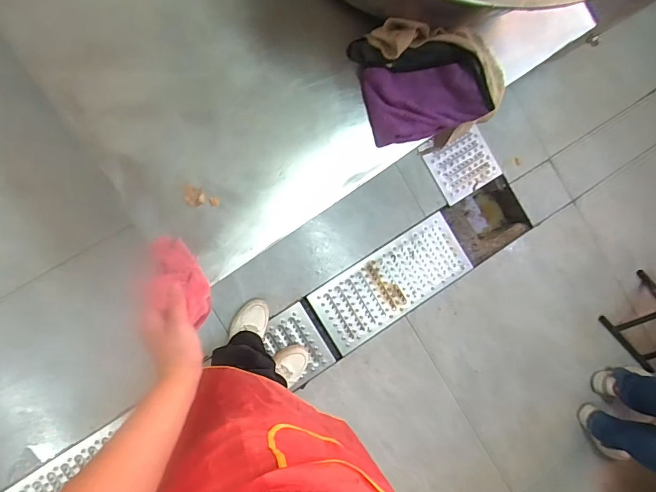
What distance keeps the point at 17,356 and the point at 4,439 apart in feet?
0.832

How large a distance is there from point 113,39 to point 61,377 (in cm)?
100.6

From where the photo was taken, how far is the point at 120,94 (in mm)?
530

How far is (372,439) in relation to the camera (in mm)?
1452

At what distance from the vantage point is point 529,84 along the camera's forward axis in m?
1.684

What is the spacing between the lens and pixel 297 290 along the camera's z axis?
1417 millimetres

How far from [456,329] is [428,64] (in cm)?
114.1

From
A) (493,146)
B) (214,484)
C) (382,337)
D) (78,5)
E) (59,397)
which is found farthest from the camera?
(493,146)

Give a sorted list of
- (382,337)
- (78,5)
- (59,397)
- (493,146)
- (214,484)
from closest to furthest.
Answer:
1. (214,484)
2. (78,5)
3. (59,397)
4. (382,337)
5. (493,146)

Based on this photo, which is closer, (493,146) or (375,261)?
(375,261)

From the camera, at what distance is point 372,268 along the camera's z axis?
1471 mm

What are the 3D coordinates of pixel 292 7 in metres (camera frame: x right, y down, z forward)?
(-0.052, -0.341, 0.582)

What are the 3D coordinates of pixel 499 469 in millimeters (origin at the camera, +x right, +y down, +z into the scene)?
(631, 830, 1562)

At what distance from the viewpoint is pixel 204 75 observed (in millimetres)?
559

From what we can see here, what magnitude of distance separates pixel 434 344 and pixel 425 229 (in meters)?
0.417

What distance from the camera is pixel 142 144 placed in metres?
0.540

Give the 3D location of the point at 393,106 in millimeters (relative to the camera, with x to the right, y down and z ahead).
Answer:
(94, -202, 600)

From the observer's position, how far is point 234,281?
54.73 inches

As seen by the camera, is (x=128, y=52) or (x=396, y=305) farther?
(x=396, y=305)

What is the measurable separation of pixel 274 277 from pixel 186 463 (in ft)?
3.193

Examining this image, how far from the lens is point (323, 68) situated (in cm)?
59.4

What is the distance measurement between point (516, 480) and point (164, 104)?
1754mm

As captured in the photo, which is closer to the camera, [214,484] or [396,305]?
[214,484]
